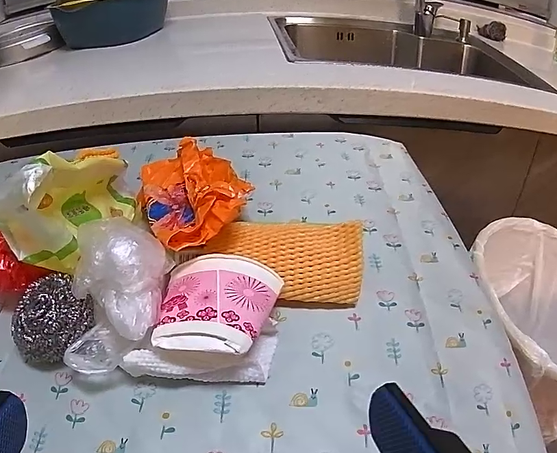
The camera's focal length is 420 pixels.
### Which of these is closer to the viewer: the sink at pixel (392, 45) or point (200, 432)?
point (200, 432)

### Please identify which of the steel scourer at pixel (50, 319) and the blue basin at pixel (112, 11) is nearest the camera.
the steel scourer

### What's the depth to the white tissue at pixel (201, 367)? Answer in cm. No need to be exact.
approx. 27 centimetres

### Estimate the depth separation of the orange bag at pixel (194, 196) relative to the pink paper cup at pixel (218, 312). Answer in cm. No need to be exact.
approx. 8 centimetres

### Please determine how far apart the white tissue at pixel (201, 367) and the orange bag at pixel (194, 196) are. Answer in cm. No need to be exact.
approx. 15 centimetres

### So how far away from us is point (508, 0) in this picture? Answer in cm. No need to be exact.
approx. 105 centimetres

